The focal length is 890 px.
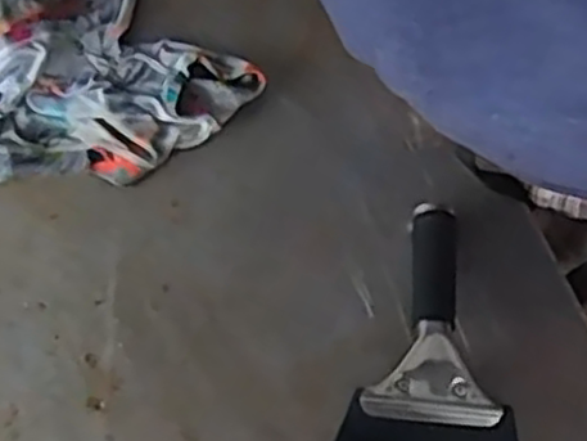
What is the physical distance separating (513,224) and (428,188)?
2.65 inches

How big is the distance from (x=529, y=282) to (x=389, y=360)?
12.5 cm

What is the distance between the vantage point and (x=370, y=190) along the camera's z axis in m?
0.650

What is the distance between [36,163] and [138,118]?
8.1 centimetres

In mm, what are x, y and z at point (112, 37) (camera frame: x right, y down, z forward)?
(-140, -141, 678)

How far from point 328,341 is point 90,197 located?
0.199m

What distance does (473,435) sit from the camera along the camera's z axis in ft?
1.920

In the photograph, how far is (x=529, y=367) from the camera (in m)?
0.632

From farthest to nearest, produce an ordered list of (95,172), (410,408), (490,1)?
(95,172) → (410,408) → (490,1)

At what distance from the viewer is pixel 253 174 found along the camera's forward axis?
646mm

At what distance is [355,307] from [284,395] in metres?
0.077

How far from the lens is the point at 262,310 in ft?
2.004

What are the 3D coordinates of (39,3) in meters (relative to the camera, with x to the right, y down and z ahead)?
(-0.193, -0.165, 0.662)

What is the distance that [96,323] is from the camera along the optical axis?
0.611m

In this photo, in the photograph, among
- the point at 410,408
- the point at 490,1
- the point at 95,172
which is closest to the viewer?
the point at 490,1

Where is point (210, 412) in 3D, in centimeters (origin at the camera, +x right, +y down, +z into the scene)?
(-5.5, 12.6, 59.1)

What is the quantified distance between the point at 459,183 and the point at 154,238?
225 mm

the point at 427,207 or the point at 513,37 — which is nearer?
the point at 513,37

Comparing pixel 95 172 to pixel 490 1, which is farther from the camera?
pixel 95 172

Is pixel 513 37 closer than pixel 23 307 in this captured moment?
Yes

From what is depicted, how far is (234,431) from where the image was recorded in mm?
589

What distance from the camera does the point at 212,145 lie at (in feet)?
2.156

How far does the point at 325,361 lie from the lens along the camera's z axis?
603mm
